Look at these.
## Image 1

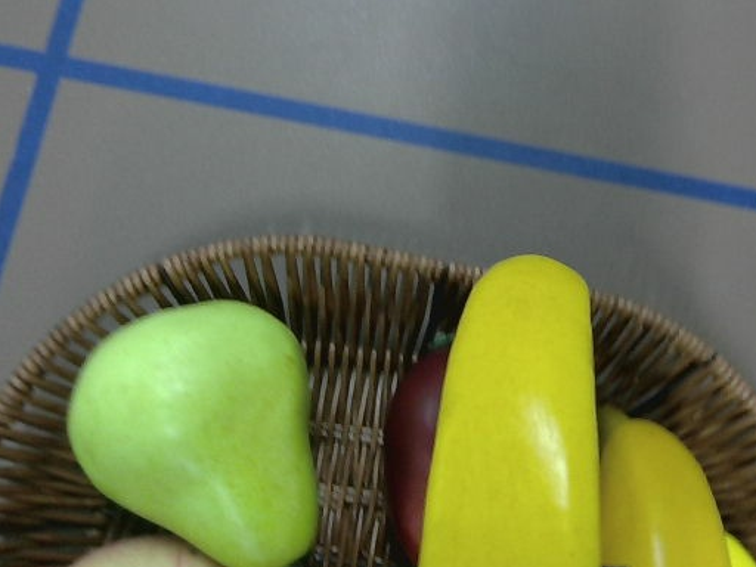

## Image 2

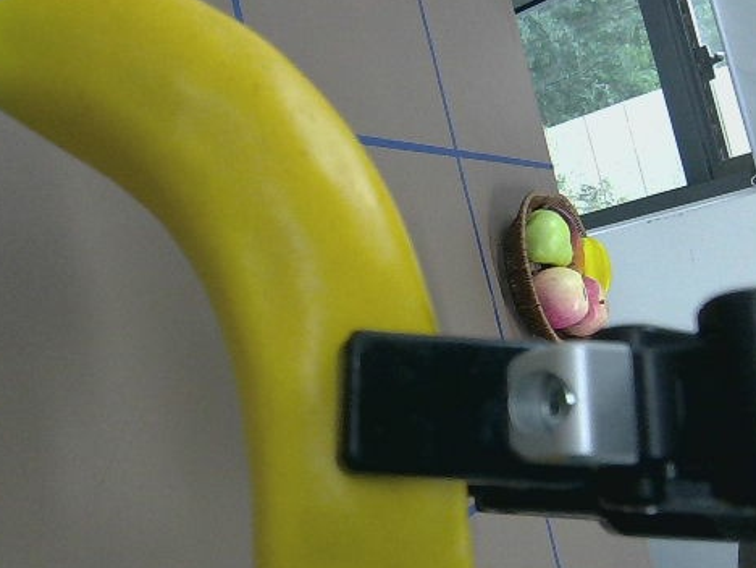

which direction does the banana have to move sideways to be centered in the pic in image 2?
right
